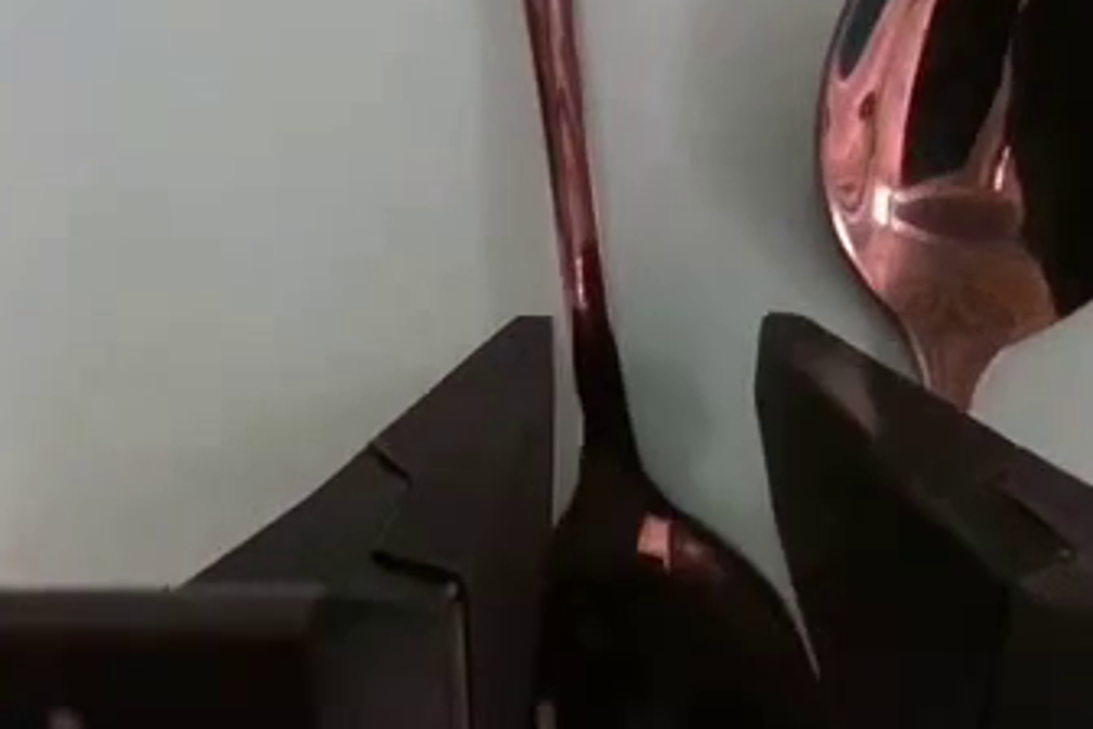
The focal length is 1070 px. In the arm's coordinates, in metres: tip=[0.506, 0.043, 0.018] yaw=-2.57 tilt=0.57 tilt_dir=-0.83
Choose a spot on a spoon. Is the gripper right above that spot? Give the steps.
Spoon: pixel (1016, 105)
Where the gripper would land: (682, 392)
Error right in the picture ≈ 0.033 m
Error up in the picture ≈ 0.027 m
Picture right, in the arm's axes = (cos(yaw), sin(yaw)) = (cos(-2.57), sin(-2.57)) = (-0.841, -0.541)
Picture up, in the arm's axes = (-sin(yaw), cos(yaw)) = (0.541, -0.841)
Move = error right * picture right + error up * picture up = 0.033 * (-0.841, -0.541) + 0.027 * (0.541, -0.841) = (-0.013, -0.041) m
Target = tip + move = (0.506, 0.043) + (-0.013, -0.041) = (0.493, 0.002) m
Length of the move = sqrt((-0.013)^2 + (-0.041)^2) = 0.043 m
Lined up (within 0.02 m)? 0.043 >= 0.02, so no
